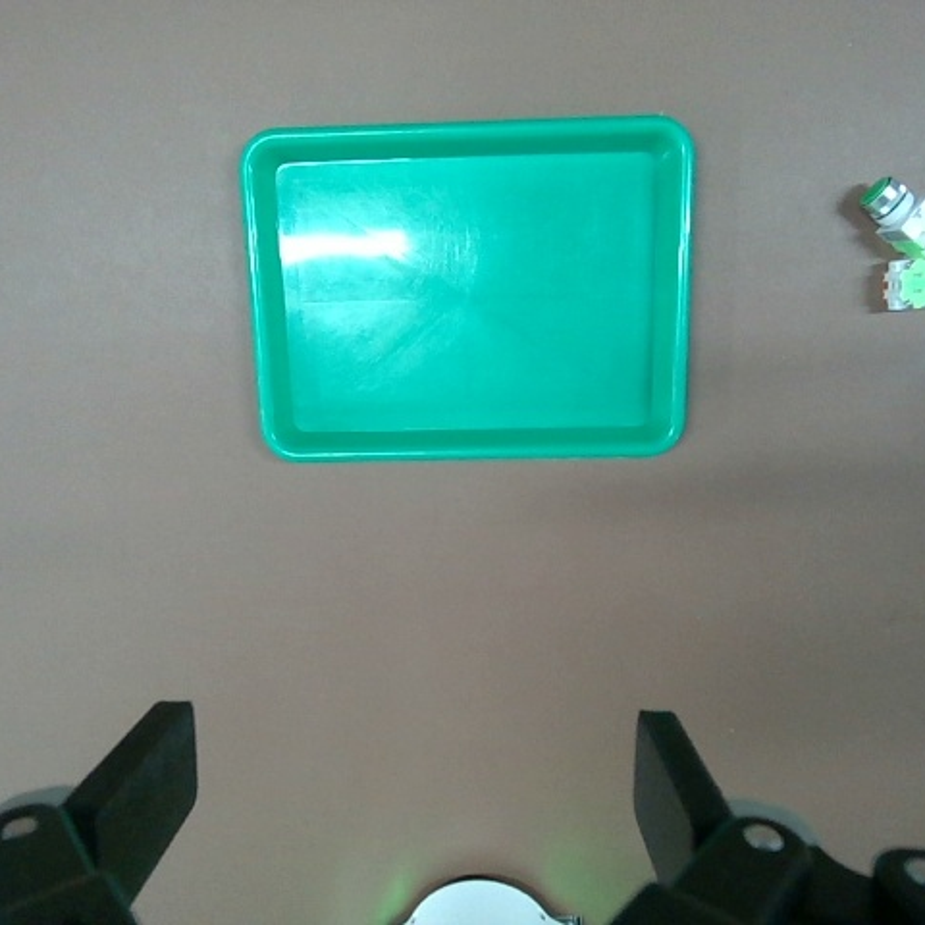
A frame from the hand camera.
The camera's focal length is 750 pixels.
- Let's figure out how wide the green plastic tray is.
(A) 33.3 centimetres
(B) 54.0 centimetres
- (A) 33.3 centimetres
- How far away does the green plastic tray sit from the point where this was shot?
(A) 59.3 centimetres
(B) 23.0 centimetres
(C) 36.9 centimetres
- (A) 59.3 centimetres
